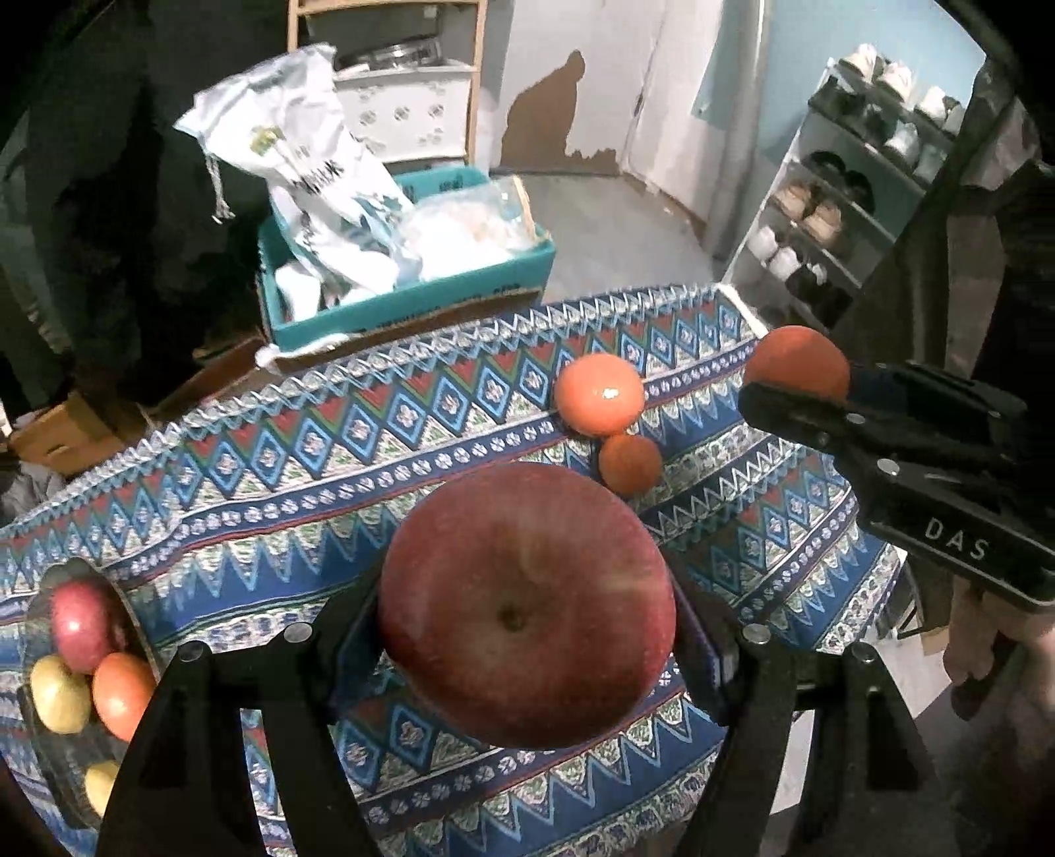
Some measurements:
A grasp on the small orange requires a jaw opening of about 47 mm.
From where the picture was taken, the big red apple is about 73 mm away.
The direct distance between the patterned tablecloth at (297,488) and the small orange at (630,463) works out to 231 mm.
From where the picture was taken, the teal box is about 406 mm away.
